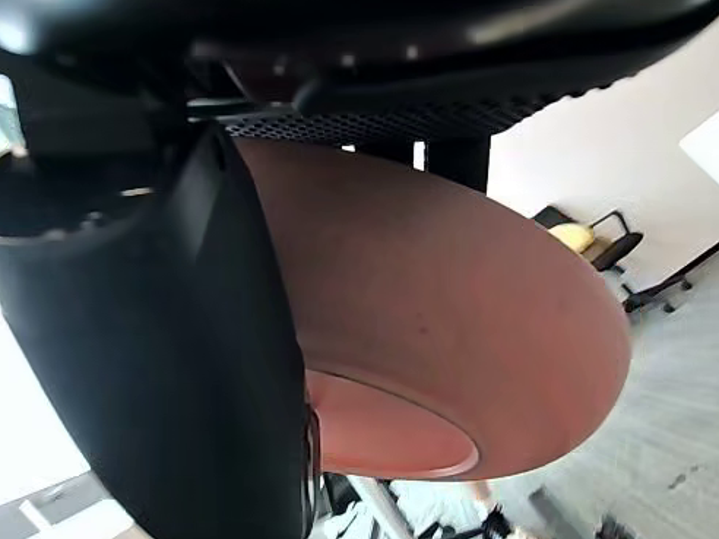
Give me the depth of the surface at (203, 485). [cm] The depth is 6.4 cm.
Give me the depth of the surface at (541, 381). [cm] The depth is 9.7 cm.
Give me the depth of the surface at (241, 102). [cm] The depth is 6.4 cm.
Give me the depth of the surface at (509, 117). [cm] The depth is 7.7 cm.
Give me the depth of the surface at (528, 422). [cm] The depth is 10.2 cm.
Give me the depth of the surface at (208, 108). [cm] The depth is 6.5 cm.
